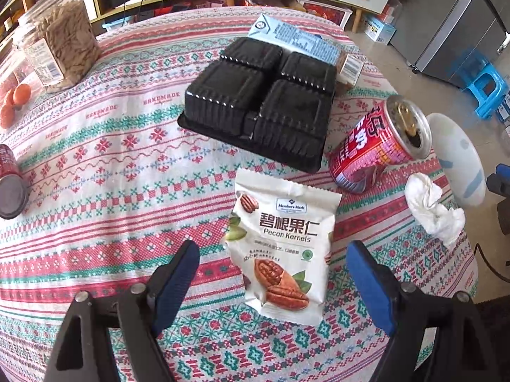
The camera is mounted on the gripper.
- Is it accurate to tell a viewer of this photo that the red cartoon can located at (394,134) sits on the left side of the snack packet located at (278,237)?
[A] no
[B] yes
- A
- In a swap of the red cartoon can located at (394,134) and the snack packet located at (278,237), is the snack packet located at (278,237)'s trip across the image toward the right or left?
[A] left
[B] right
- B
- Which side edge of the image is the grey fridge located at (427,37) close to, left or right?
[A] left
[B] right
- B
